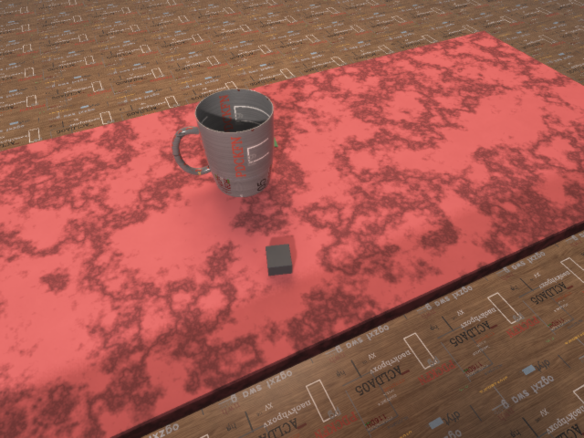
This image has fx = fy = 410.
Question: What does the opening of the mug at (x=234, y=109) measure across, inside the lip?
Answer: Approximately 3.8 inches.

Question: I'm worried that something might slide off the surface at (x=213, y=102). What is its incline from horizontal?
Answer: Approximately 90 deg.

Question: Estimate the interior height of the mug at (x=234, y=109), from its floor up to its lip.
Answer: Approximately 4.4 inches.

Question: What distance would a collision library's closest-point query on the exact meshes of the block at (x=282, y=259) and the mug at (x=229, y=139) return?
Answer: Approximately 4.1 inches.

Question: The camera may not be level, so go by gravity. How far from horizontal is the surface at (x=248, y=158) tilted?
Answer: Approximately 88 deg.

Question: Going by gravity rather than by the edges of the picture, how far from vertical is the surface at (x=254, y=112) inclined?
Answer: Approximately 2 deg.

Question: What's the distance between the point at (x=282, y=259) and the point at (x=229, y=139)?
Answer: Approximately 6.3 inches.

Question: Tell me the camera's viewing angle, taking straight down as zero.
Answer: Approximately 42 deg.

